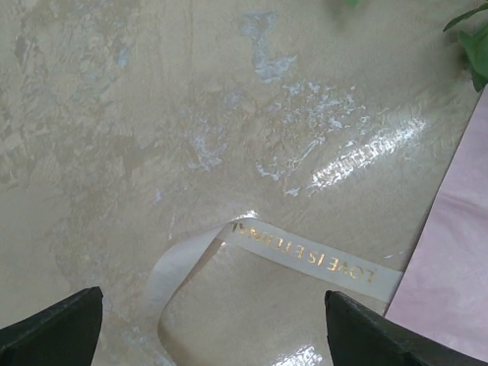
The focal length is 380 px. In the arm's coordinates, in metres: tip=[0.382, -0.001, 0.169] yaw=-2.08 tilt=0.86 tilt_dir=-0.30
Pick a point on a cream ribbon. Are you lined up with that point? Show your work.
Cream ribbon: pixel (316, 260)
Where the gripper would land if lowered straight down: (267, 264)
Error right in the picture ≈ 0.037 m
Error up in the picture ≈ 0.004 m
Picture right, in the arm's axes = (cos(yaw), sin(yaw)) = (cos(-2.08), sin(-2.08)) = (-0.487, -0.873)
Picture up, in the arm's axes = (-sin(yaw), cos(yaw)) = (0.873, -0.487)
Move = error right × picture right + error up × picture up = 0.037 × (-0.487, -0.873) + 0.004 × (0.873, -0.487) = (-0.015, -0.034) m
Goal = tip + move = (0.382, -0.001) + (-0.015, -0.034) = (0.367, -0.035) m
Length of the move = √((-0.015)² + (-0.034)²) = 0.037 m
Lined up (within 0.02 m)? 0.037 ≥ 0.02, so no
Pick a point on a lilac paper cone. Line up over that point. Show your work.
Lilac paper cone: pixel (468, 294)
Where the gripper would land if lowered straight down: (267, 264)
Error right in the picture ≈ 0.143 m
Error up in the picture ≈ -0.019 m
Picture right, in the arm's axes = (cos(yaw), sin(yaw)) = (cos(-2.08), sin(-2.08)) = (-0.487, -0.873)
Picture up, in the arm's axes = (-sin(yaw), cos(yaw)) = (0.873, -0.487)
Move = error right × picture right + error up × picture up = 0.143 × (-0.487, -0.873) + (-0.019) × (0.873, -0.487) = (-0.086, -0.116) m
Goal = tip + move = (0.382, -0.001) + (-0.086, -0.116) = (0.296, -0.117) m
Length of the move = √((-0.086)² + (-0.116)²) = 0.144 m
Lined up before the move (within 0.02 m)? 0.144 ≥ 0.02, so no
